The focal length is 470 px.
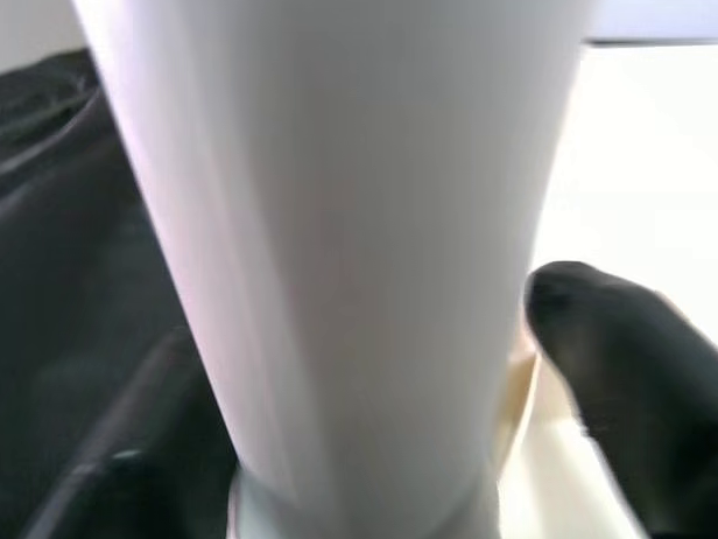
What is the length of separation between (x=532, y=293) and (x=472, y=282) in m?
0.043

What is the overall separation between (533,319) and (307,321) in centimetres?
5.5

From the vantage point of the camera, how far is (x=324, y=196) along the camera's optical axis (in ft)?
0.148

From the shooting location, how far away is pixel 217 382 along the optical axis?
0.063 meters

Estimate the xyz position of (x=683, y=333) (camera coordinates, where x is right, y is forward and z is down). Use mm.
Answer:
(44, 64, 9)

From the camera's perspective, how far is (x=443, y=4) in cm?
3.9

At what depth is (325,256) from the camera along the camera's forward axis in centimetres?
4.9

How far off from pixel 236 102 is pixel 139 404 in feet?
0.137

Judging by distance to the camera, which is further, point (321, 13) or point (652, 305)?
point (652, 305)

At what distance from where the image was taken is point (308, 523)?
0.211 feet

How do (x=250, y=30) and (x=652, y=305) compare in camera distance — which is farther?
(x=652, y=305)

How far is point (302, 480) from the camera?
0.199 ft

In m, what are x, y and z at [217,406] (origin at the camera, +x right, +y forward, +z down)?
(-0.020, 0.066, 0.019)

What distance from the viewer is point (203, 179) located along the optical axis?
0.045m

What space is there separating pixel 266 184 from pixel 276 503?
1.78 inches

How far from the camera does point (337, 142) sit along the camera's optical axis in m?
0.042

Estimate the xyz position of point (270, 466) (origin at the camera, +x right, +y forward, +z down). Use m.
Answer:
(-0.012, 0.062, 0.026)

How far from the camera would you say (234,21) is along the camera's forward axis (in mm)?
38
